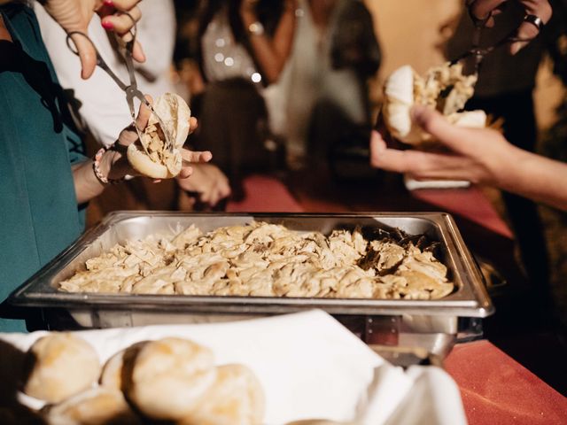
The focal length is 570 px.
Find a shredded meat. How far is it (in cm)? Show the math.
Pixel: (267, 265)
Opposite edges: (65, 281), (445, 267)
Size in pixels = sqrt((445 - 65)**2 + (281 - 267)**2) = 380 px
True size ~ 47.8 cm
Depth = focal length * true size / size in pixels = 570 * 47.8 / 380 = 71.7 cm
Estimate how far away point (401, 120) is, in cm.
82.7
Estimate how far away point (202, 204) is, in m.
0.99
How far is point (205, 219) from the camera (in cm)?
83.8
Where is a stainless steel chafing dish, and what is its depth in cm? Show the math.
Pixel: (201, 307)
Opposite edges: (17, 289), (485, 289)
Size in pixels = 485 - 17 = 468 px
True size ~ 50.5 cm
Depth = focal length * true size / size in pixels = 570 * 50.5 / 468 = 61.5 cm
